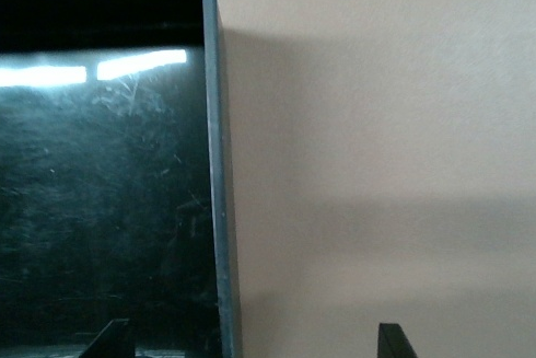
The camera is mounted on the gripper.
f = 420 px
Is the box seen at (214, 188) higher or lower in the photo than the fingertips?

higher

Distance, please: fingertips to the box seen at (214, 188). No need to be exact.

3 in

